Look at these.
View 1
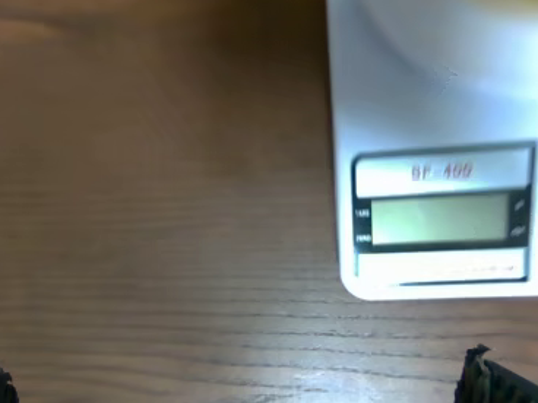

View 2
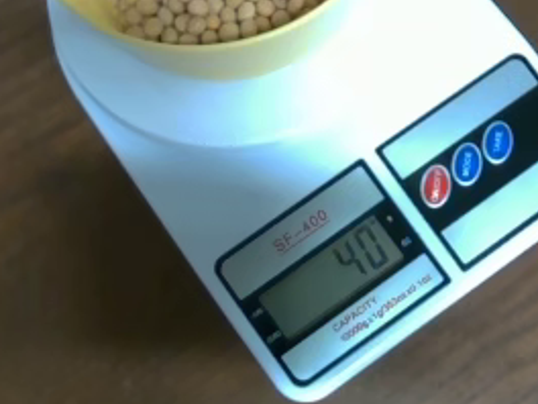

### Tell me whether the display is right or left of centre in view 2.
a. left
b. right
b. right

